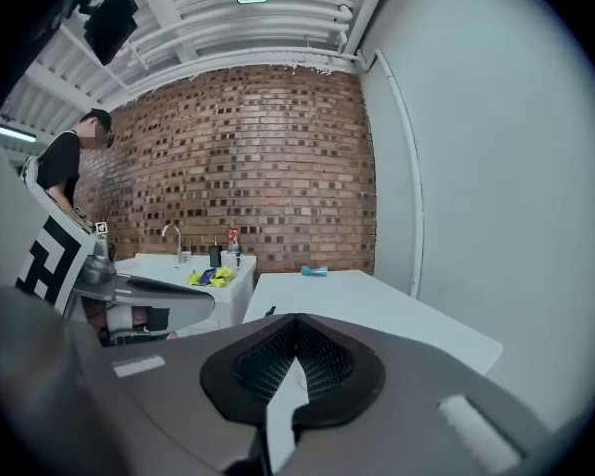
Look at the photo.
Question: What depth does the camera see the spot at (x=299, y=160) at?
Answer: 95.7 cm

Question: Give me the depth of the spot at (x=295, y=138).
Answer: 94.6 cm

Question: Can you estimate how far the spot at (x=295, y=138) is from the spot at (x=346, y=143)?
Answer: 37.5 cm

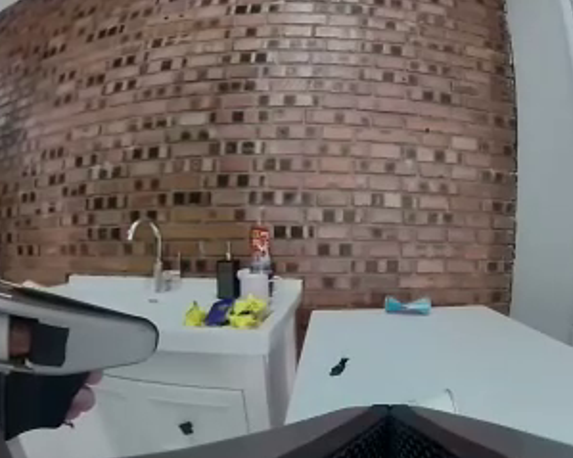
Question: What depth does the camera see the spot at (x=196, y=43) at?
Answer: 116.9 cm

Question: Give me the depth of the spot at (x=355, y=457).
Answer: 7.4 cm

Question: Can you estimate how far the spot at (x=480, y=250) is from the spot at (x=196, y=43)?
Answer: 143.3 cm

